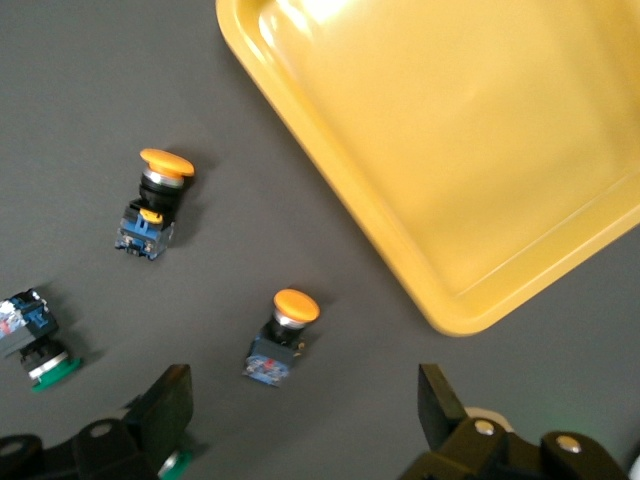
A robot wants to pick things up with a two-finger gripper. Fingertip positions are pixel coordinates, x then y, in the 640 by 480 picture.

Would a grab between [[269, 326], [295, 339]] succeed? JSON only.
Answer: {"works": false, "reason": "too_narrow"}

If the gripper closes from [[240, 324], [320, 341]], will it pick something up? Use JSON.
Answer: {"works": true}

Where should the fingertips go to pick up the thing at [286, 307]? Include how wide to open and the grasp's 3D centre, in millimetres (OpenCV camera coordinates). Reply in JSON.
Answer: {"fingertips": [[249, 319], [315, 346]], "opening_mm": 64, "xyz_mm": [-35, 80, 340]}

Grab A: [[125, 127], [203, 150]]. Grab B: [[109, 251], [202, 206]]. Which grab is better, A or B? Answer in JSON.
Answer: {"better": "B", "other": "slips"}

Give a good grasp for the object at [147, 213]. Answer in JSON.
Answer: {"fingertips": [[124, 192], [188, 216]]}

